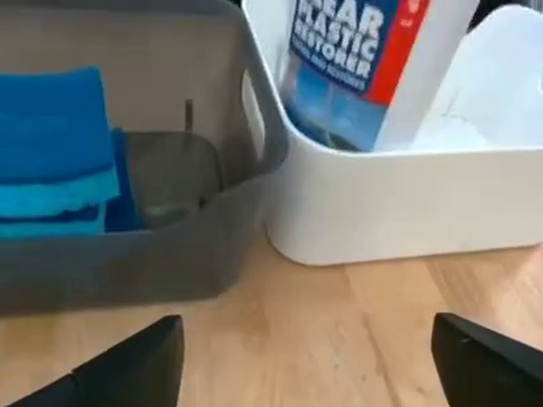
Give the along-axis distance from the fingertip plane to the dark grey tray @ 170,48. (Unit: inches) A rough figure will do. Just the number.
7
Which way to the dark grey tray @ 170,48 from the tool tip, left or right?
left
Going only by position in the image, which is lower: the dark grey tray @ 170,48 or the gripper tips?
the gripper tips
